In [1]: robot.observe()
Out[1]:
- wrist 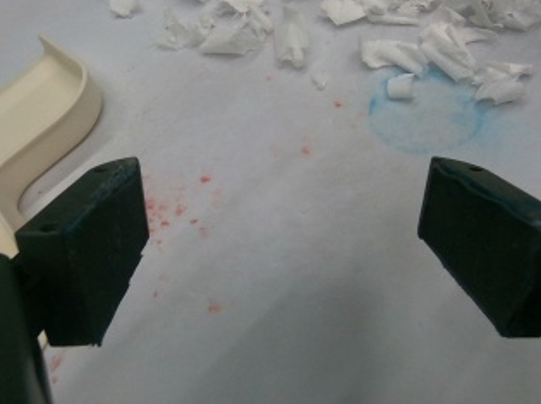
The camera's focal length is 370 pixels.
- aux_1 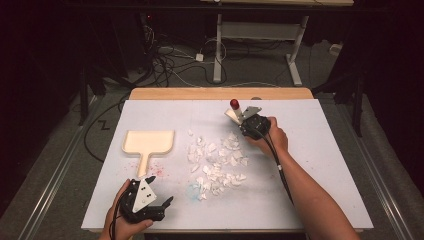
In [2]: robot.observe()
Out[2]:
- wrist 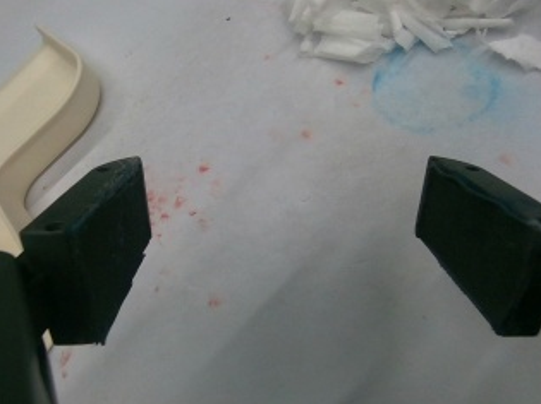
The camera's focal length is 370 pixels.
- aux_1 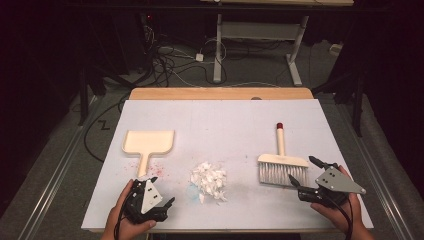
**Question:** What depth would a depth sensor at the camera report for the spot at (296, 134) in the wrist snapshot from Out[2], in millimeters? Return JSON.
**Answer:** {"result_mm": 155}

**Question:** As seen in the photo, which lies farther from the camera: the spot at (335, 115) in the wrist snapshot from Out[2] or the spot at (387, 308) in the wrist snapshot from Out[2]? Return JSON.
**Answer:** {"result": "spot at (335, 115) in the wrist snapshot from Out[2]"}

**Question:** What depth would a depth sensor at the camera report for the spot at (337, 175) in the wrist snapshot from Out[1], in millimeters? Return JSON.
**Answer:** {"result_mm": 151}

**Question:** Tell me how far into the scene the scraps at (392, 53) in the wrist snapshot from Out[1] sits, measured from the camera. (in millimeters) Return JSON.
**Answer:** {"result_mm": 177}

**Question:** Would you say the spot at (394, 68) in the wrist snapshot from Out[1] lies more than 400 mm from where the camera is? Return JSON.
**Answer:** {"result": false}

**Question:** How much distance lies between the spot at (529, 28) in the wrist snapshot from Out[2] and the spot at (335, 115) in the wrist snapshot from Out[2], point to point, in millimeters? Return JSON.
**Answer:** {"result_mm": 81}

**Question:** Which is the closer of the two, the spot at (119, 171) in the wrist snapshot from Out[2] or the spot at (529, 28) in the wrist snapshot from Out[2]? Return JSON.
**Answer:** {"result": "spot at (119, 171) in the wrist snapshot from Out[2]"}

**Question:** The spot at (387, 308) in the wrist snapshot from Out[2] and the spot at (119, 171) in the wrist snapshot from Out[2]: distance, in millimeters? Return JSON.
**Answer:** {"result_mm": 87}

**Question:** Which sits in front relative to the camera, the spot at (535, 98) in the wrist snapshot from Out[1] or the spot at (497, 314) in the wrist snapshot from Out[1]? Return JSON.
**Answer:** {"result": "spot at (497, 314) in the wrist snapshot from Out[1]"}

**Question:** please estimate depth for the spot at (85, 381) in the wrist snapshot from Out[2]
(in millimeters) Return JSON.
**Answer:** {"result_mm": 131}

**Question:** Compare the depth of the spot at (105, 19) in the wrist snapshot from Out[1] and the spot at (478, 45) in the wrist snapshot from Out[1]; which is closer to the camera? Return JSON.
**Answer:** {"result": "spot at (478, 45) in the wrist snapshot from Out[1]"}

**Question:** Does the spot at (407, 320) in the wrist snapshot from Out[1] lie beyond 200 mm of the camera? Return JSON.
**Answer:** {"result": false}

